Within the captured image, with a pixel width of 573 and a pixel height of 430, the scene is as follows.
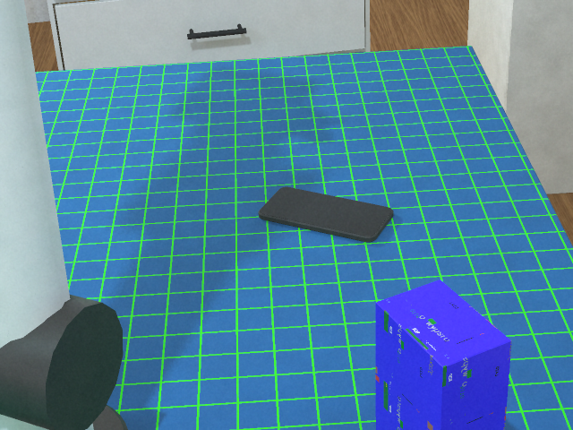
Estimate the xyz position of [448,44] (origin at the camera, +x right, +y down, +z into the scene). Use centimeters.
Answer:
(52.9, -55.8, 351.4)

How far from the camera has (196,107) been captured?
5.116ft

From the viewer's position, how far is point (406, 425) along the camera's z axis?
0.850 metres

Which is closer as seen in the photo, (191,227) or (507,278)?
(507,278)

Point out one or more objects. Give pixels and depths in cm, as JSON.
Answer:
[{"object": "phone", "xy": [327, 214], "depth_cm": 127.0}]

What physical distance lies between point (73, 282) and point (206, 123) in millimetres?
403

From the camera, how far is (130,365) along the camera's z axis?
3.472 ft

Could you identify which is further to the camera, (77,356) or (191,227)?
(191,227)

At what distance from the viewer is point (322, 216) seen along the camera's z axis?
4.158 feet

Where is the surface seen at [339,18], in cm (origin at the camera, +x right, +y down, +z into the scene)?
(10.7, -39.5, 215.9)

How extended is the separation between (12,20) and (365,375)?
499mm

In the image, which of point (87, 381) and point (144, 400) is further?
point (144, 400)

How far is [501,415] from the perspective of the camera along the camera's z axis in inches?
32.45

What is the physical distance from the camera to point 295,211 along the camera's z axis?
1.279 metres

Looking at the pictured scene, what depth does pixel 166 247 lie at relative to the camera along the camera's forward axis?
1240 millimetres

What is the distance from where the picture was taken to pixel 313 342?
1076mm

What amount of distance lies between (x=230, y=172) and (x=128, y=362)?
15.35 inches

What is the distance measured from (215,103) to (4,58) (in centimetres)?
86.1
